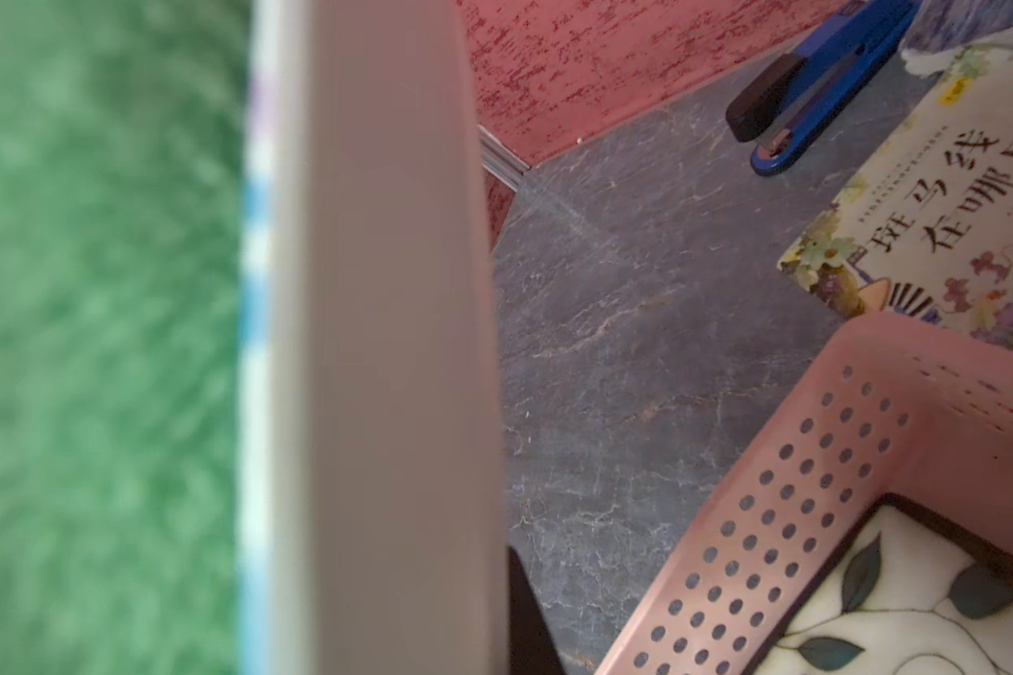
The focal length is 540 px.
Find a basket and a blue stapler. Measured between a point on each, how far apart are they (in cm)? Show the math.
Basket: pixel (914, 413), depth ~ 26.7 cm
Blue stapler: pixel (813, 78), depth ~ 41.2 cm
Difference across the image ~ 20.7 cm
Depth difference = 41.2 - 26.7 = 14.5 cm
Total distance = sqrt(difference across the image**2 + depth difference**2) = sqrt(20.7**2 + 14.5**2) = 25.3 cm
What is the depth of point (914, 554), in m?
0.239
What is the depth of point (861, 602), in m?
0.250
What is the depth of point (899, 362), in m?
0.246
